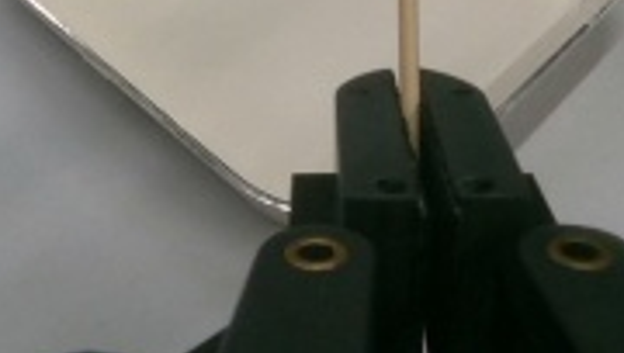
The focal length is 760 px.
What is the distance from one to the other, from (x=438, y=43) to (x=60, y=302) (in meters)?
0.121

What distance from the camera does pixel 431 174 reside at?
0.088 m

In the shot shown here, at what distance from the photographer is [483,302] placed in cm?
7.9

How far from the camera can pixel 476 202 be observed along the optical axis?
77mm

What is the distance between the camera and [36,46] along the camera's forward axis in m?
0.200

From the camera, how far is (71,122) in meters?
0.187

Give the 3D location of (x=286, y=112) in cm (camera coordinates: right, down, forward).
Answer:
(-0.7, -1.7, 19.3)

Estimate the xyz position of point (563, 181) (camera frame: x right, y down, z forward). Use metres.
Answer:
(0.064, 0.001, 0.191)

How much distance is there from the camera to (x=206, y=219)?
0.175 metres

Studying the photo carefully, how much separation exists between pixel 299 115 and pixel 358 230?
0.378 ft

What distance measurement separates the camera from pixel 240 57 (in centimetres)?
20.3

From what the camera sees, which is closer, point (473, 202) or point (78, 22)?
point (473, 202)

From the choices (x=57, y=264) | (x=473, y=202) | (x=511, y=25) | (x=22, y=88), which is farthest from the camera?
(x=511, y=25)

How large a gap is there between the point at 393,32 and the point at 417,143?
0.123 meters

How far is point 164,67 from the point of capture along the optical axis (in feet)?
0.650

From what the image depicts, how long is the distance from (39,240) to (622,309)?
0.134m

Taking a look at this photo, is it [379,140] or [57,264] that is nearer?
[379,140]
